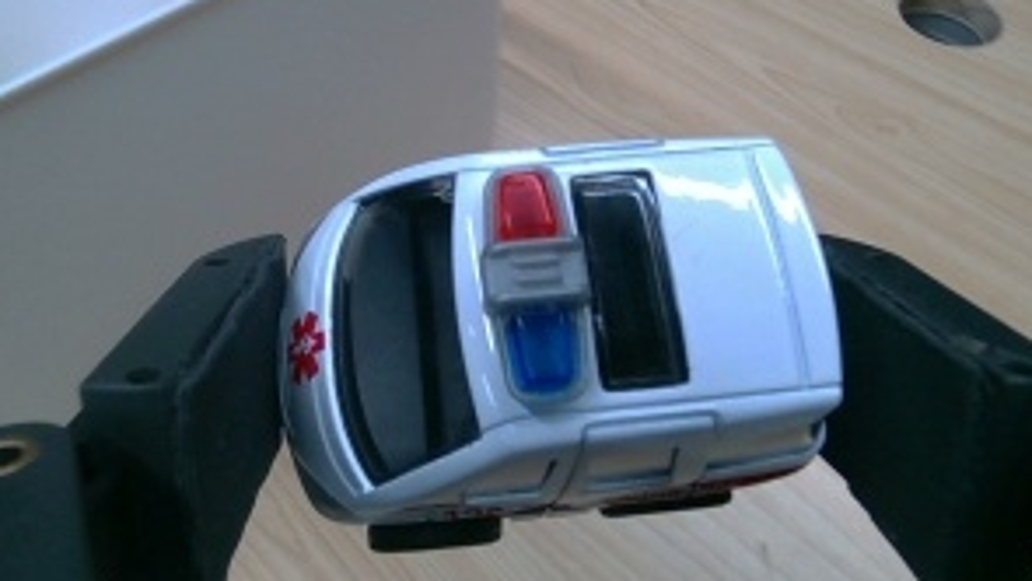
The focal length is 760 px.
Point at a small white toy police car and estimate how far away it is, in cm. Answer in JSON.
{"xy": [561, 323], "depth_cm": 7.4}
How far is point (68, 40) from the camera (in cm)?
33.1
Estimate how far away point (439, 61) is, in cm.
24.8
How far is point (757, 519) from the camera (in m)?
0.24
